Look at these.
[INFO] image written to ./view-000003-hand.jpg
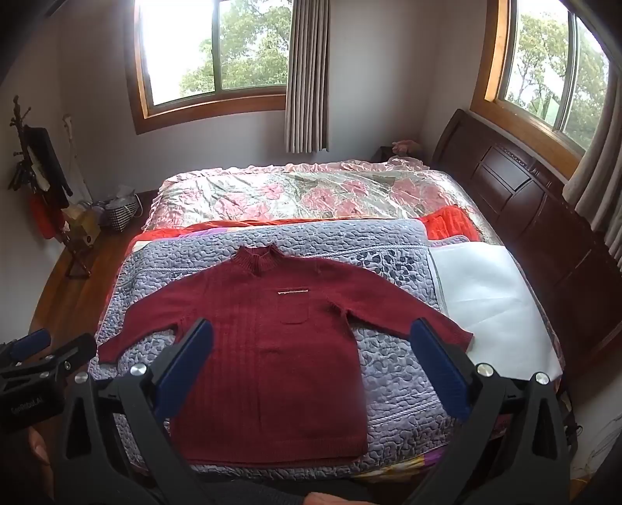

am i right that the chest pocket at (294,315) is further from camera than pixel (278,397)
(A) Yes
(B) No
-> A
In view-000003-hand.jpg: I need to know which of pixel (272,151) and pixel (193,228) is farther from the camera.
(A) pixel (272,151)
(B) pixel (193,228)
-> A
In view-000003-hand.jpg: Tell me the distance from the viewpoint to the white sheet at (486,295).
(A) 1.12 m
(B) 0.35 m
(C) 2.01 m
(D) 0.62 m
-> D
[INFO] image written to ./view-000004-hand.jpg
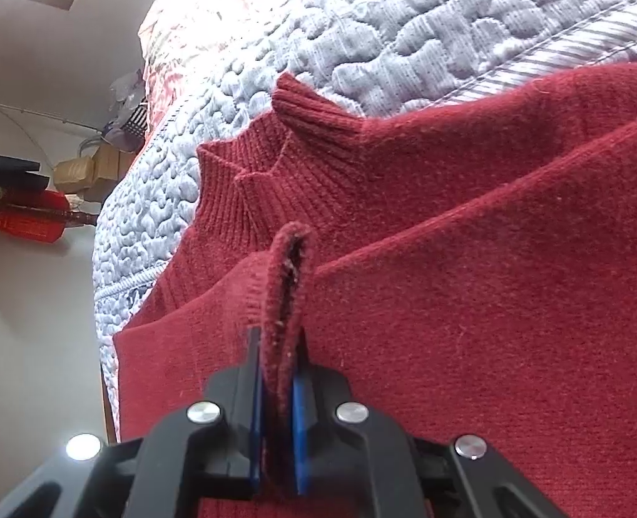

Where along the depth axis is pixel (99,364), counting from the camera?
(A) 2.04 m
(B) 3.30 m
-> A
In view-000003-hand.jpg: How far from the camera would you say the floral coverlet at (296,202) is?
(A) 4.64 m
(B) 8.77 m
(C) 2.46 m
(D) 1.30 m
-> D
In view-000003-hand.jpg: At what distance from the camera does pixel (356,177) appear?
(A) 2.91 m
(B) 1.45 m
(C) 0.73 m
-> B
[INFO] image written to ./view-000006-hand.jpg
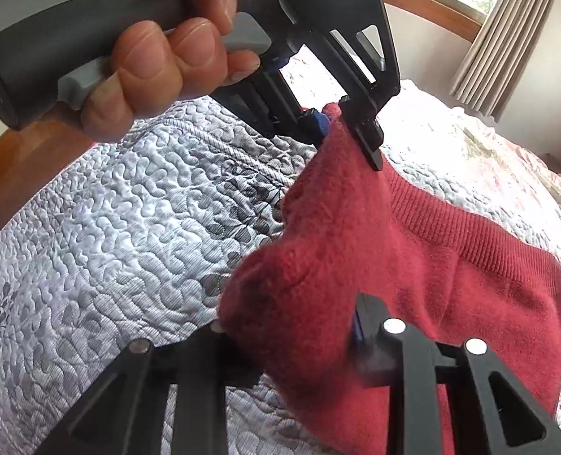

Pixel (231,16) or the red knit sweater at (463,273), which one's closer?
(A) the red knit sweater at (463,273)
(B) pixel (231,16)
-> B
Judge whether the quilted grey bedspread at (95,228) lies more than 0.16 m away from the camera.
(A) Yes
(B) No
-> A
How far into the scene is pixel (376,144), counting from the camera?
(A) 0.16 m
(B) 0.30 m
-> A
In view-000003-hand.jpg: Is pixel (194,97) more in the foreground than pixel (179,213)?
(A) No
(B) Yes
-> A
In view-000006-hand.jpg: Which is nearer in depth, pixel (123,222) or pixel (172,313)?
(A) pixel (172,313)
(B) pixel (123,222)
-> A
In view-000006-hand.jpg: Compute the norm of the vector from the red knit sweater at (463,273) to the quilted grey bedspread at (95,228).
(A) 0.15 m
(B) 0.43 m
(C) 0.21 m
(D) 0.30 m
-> B
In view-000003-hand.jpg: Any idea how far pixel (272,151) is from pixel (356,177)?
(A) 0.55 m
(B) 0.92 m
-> B
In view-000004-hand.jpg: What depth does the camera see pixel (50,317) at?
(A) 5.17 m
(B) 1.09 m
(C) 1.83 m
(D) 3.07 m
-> C
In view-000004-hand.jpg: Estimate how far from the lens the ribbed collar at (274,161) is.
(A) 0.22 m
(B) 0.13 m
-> A
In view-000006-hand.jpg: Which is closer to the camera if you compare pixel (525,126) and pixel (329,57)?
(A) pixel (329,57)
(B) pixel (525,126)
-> A
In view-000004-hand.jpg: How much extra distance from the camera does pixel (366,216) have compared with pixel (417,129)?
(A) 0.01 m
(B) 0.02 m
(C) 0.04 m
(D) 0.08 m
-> C
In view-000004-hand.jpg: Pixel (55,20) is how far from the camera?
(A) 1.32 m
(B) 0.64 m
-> A
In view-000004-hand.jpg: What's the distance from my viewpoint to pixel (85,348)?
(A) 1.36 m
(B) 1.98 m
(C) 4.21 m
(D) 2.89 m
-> B
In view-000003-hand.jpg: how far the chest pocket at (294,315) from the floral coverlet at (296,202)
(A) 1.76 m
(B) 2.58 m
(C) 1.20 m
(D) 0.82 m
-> D
